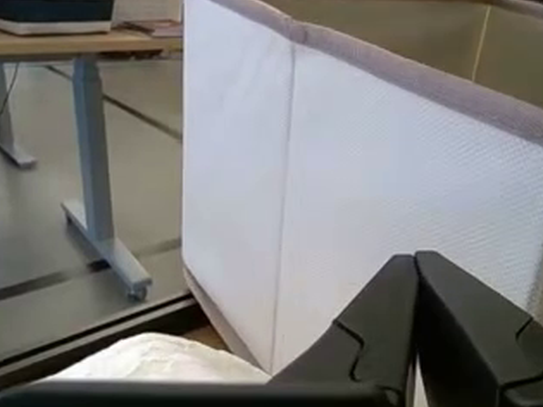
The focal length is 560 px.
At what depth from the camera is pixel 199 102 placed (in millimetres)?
350

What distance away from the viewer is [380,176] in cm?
20.9

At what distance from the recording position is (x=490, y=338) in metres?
0.07

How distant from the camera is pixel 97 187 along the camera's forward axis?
2.08 metres

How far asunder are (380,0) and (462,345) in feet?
1.22

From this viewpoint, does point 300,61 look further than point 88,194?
No

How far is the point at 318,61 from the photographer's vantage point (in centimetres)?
23.1

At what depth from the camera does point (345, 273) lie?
24.1 cm

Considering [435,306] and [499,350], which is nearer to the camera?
[499,350]

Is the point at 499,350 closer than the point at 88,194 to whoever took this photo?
Yes

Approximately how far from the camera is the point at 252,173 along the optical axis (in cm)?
30.3

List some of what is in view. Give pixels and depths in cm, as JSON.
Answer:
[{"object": "box wall", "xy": [380, 194], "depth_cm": 21.1}]

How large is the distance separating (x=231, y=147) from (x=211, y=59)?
0.05 meters

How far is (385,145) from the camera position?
20.4 centimetres

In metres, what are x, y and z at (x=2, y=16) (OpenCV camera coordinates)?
(-0.659, -0.468, 1.492)

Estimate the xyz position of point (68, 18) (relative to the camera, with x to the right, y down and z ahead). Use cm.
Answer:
(-51.4, -47.7, 151.3)

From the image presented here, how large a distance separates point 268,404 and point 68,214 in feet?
8.16

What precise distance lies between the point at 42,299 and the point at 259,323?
1734 mm
